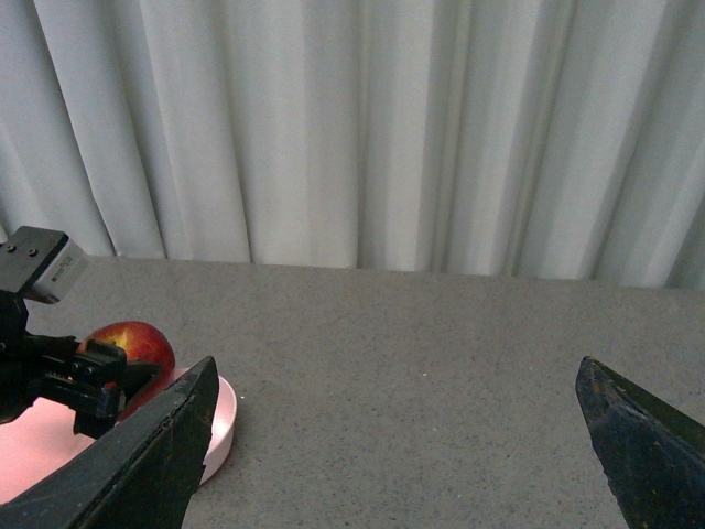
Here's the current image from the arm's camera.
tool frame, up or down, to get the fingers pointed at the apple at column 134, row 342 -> down
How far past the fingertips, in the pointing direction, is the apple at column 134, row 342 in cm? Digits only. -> 20.4
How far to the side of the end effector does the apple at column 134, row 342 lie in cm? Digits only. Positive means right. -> -18.8
